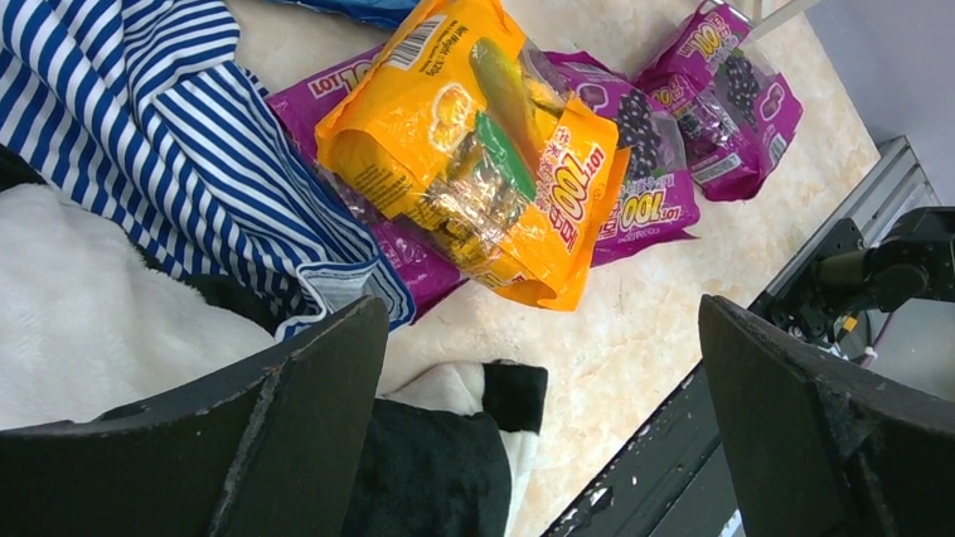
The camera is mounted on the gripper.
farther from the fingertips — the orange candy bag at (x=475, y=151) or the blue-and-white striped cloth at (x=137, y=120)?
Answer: blue-and-white striped cloth
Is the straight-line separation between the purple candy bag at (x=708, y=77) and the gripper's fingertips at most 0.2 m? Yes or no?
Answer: no
